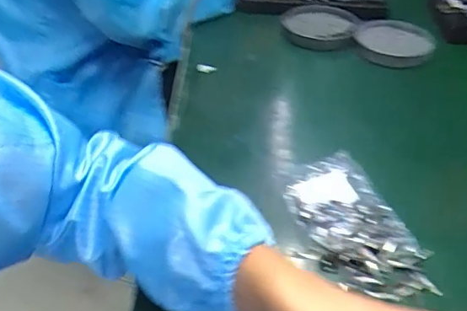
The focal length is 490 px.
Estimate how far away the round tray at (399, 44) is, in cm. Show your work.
Opposite edges: (353, 40), (436, 44)
Actual size ≈ 12.5 cm
Apparent size = √((436 - 353)² + (44 - 40)²) = 83 px
Depth = focal length × actual size / apparent size = 490 × 12.5 / 83 = 73.8 cm
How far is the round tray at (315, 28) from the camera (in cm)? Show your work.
Opposite edges: (279, 21), (353, 33)
Actual size ≈ 11.7 cm
Apparent size = √((353 - 279)² + (33 - 21)²) = 75 px
Depth = focal length × actual size / apparent size = 490 × 11.7 / 75 = 76.4 cm
